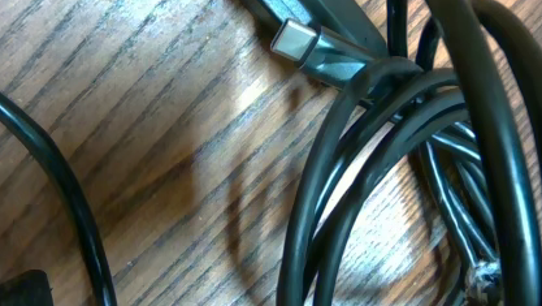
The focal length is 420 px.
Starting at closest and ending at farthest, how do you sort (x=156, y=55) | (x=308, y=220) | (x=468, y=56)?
(x=468, y=56)
(x=308, y=220)
(x=156, y=55)

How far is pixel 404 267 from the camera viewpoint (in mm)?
139

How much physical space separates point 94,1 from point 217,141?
0.045 metres

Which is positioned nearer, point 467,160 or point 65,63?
point 65,63

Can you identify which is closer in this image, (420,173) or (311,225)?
(311,225)

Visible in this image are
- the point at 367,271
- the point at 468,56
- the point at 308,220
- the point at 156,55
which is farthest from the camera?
the point at 367,271

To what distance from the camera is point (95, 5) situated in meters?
0.099

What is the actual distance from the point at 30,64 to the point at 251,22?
0.055m

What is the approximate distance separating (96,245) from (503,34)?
99 mm

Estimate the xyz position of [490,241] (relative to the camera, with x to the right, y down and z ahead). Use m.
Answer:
(0.069, 0.028, 0.133)

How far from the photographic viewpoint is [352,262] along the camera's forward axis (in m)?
0.133

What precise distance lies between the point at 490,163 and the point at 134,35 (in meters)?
0.084

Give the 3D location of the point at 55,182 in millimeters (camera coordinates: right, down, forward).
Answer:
(-52, 7, 100)

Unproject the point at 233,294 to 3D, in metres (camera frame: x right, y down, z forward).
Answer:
(-0.011, 0.041, 0.122)

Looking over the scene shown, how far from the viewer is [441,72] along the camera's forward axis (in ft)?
0.331

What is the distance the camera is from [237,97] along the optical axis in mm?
113

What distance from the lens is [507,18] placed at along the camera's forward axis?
0.224 ft

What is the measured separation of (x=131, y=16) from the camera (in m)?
0.102

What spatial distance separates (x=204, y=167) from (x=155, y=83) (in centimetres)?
2.5

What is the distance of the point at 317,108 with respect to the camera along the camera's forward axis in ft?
0.395

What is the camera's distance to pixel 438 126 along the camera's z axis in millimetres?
104

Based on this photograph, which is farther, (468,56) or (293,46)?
(293,46)
